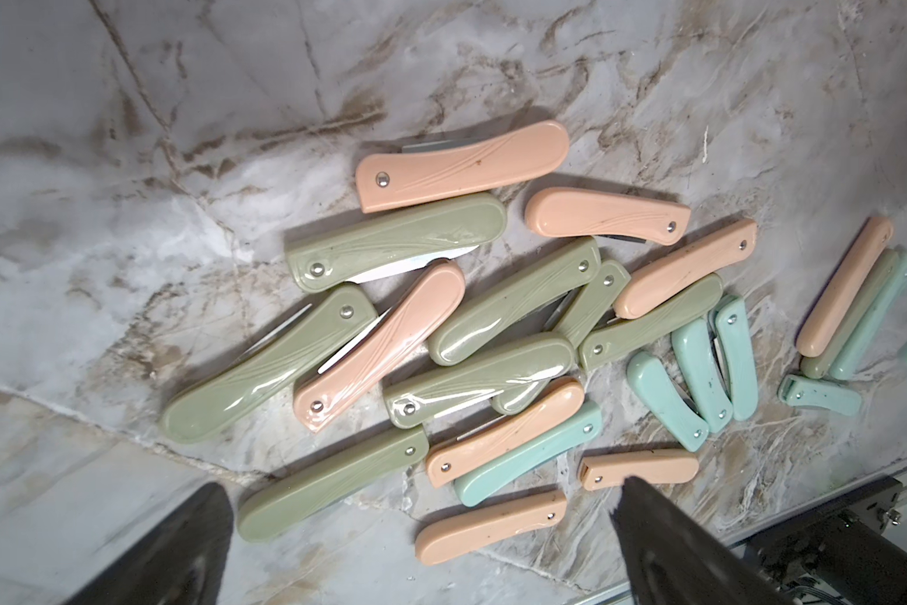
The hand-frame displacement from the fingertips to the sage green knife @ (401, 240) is 0.9 cm to the left, 2.5 cm up and 9.4 cm forward.
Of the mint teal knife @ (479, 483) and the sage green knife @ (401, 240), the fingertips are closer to the sage green knife.
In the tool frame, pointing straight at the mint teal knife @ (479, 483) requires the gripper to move down.
